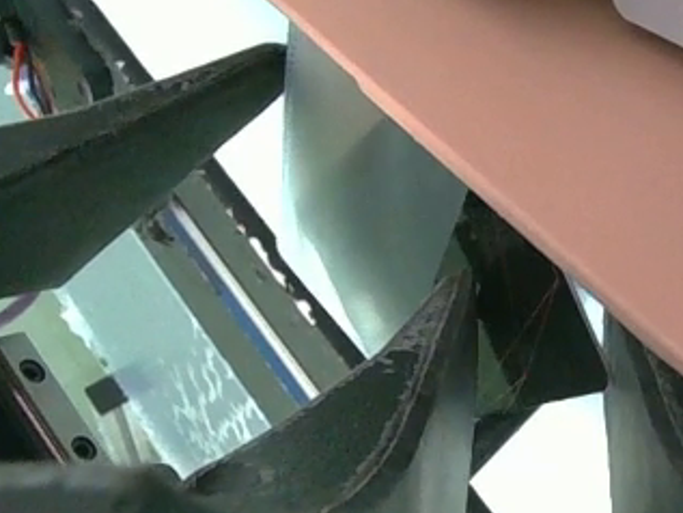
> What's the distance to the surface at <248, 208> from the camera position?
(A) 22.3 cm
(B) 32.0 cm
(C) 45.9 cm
(B)
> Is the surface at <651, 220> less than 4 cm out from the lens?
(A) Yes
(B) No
(B)
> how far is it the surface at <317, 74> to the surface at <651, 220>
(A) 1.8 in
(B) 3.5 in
(B)
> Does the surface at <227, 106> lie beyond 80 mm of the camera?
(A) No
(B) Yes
(B)
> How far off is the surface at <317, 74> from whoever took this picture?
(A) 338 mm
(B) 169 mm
(B)
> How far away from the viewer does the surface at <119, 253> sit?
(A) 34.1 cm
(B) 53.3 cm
(B)
